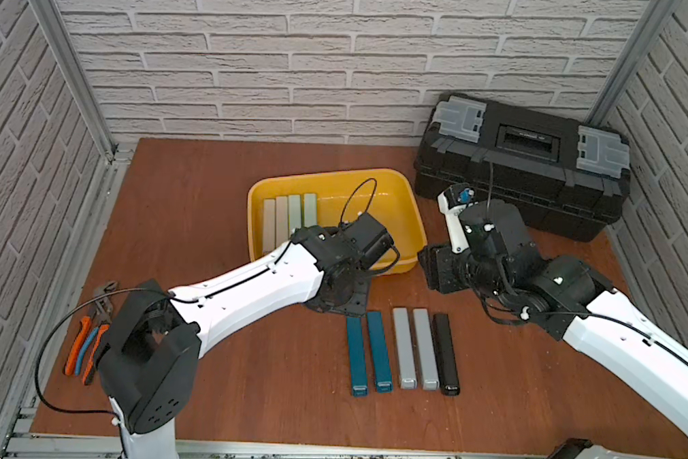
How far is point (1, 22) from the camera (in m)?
0.851
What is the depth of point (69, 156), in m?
1.099
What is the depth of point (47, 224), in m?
1.007
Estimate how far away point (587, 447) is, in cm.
67.0
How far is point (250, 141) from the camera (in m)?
1.245
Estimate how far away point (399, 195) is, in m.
1.095
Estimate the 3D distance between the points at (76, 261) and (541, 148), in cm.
100.3
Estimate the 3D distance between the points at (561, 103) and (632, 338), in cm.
82.0
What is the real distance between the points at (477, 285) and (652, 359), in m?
0.205
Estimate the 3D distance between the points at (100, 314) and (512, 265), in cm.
75.0
